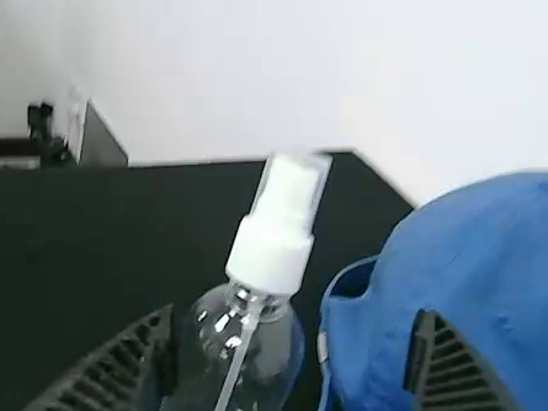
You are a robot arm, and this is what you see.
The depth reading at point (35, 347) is 10 inches.
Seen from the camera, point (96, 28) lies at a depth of 42 inches.
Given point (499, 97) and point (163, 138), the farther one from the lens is point (163, 138).
